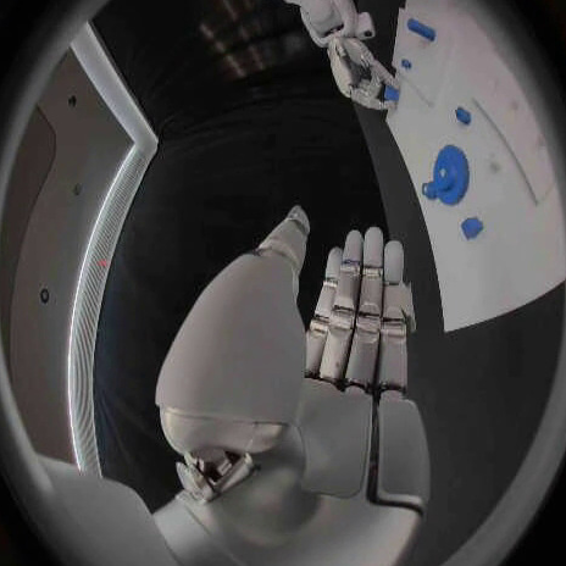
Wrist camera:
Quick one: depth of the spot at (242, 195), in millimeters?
Approximately 804 millimeters

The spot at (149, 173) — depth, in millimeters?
Approximately 1158 millimeters

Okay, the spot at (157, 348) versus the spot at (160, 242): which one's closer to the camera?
The spot at (157, 348)

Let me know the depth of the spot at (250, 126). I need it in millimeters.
Approximately 968 millimeters

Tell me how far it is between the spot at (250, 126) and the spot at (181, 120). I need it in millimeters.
Approximately 843 millimeters

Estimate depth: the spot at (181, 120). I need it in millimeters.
Approximately 1122 millimeters

